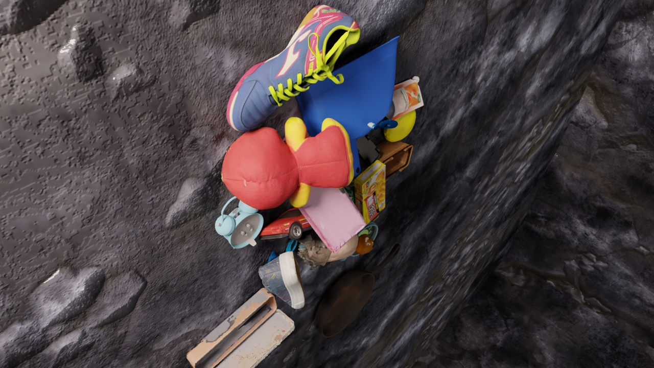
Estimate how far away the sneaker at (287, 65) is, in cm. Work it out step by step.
Edges: (235, 130), (352, 17)
Actual span parallel to the image plane ≈ 23.8 cm
Span in the image = sqrt((352 - 235)^2 + (130 - 17)^2) = 163 px
Focal length ≈ 470 px
Depth = focal length * actual span / span in the image = 470 * 23.8 / 163 = 68.6 cm
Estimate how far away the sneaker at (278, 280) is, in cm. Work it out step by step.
Edges: (280, 254), (300, 308)
Actual span parallel to the image plane ≈ 12.4 cm
Span in the image = sqrt((300 - 280)^2 + (308 - 254)^2) = 58 px
Depth = focal length * actual span / span in the image = 470 * 12.4 / 58 = 100.5 cm
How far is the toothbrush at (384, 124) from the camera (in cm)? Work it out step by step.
Edges: (367, 125), (397, 122)
Actual span parallel to the image plane ≈ 5.9 cm
Span in the image = sqrt((397 - 367)^2 + (125 - 122)^2) = 30 px
Depth = focal length * actual span / span in the image = 470 * 5.9 / 30 = 92.4 cm
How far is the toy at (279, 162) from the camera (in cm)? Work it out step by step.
Edges: (223, 183), (350, 142)
Actual span parallel to the image plane ≈ 21.0 cm
Span in the image = sqrt((350 - 223)^2 + (183 - 142)^2) = 133 px
Depth = focal length * actual span / span in the image = 470 * 21.0 / 133 = 74.2 cm
